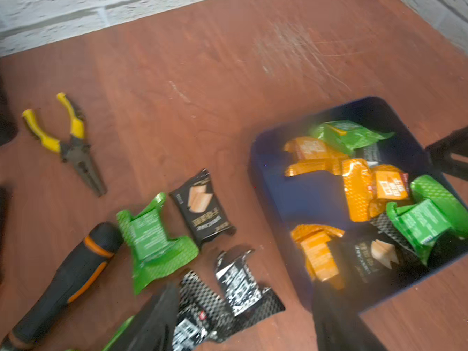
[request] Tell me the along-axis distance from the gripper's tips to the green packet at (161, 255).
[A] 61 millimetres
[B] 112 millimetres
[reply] B
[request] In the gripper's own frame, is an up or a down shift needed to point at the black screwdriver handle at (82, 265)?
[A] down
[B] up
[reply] A
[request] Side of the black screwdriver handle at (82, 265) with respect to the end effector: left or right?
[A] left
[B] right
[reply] A
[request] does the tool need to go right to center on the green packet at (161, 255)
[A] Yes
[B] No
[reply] B
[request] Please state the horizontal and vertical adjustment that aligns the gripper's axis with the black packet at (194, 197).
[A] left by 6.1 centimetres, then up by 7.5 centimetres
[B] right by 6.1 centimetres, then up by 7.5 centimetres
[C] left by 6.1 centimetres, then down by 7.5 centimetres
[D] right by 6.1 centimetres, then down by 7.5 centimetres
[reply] C
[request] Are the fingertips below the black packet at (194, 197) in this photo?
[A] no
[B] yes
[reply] B
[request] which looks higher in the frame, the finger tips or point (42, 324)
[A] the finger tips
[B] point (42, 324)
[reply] A
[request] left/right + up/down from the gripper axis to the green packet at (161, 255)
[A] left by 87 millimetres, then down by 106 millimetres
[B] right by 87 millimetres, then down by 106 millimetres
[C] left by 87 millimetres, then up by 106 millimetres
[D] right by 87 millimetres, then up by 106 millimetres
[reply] A
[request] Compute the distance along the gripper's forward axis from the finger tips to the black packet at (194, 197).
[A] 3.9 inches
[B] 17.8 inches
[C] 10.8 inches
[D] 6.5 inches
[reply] D
